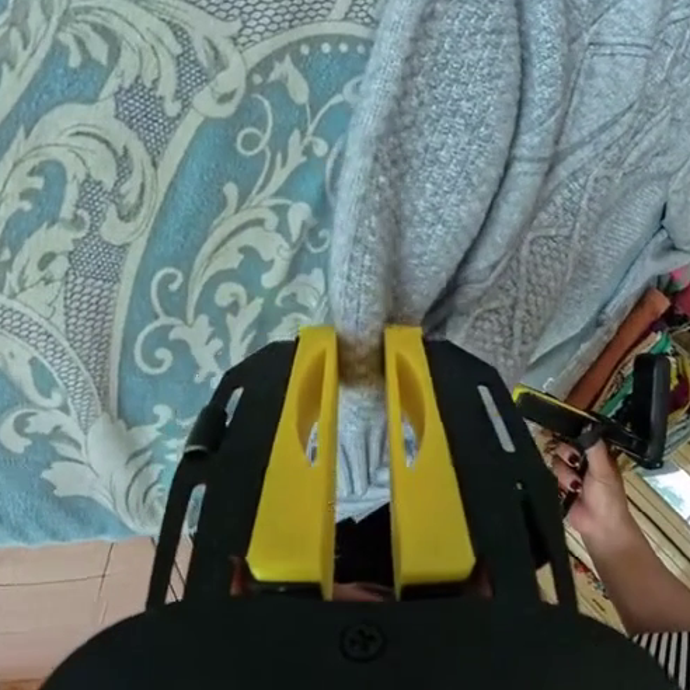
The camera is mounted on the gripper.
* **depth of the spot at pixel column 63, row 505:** 15.4 cm
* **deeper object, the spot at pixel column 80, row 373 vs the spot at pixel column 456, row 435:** the spot at pixel column 80, row 373
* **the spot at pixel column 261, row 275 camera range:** 15.1 cm
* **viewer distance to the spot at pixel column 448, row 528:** 6.7 cm
